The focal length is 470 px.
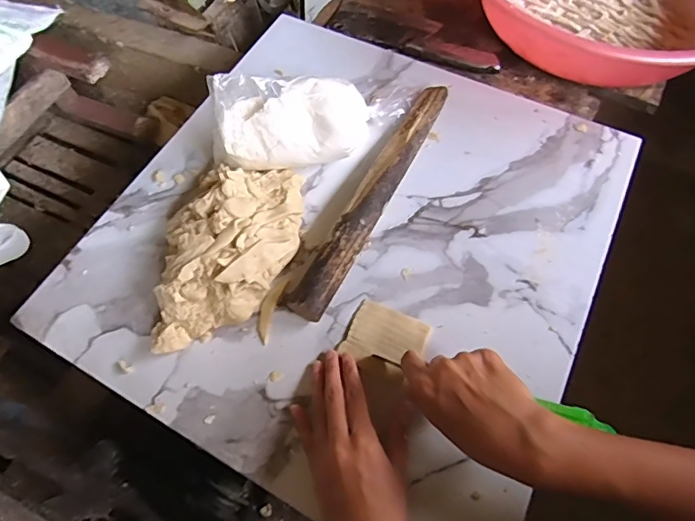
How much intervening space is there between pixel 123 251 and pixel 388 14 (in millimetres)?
466

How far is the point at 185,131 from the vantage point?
22.03 inches

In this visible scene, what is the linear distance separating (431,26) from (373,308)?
0.408m

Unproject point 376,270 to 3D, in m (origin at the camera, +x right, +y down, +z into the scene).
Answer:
(0.030, 0.009, 0.484)

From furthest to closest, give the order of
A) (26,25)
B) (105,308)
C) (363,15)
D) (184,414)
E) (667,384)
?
1. (667,384)
2. (26,25)
3. (363,15)
4. (105,308)
5. (184,414)

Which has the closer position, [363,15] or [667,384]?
[363,15]

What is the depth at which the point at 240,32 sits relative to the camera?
97.1 cm

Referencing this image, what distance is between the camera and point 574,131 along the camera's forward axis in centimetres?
52.8

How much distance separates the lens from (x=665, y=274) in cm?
156.3

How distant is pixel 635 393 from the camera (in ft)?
4.288

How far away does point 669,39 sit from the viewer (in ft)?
1.890

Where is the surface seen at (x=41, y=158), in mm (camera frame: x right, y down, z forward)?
(-668, -227, 1049)

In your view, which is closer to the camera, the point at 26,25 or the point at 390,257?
the point at 390,257

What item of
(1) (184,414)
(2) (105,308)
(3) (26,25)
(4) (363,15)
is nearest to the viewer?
(1) (184,414)

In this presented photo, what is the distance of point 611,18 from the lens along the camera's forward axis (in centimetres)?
59.1

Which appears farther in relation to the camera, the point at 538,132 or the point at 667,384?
the point at 667,384

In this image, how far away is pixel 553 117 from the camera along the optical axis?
0.538 metres

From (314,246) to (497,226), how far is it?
0.193m

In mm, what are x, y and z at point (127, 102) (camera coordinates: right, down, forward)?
(-510, -371, 1092)

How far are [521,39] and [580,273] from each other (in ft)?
0.923

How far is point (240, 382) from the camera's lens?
0.451 meters

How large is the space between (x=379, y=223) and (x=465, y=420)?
8.69 inches

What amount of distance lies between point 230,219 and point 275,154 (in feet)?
0.301
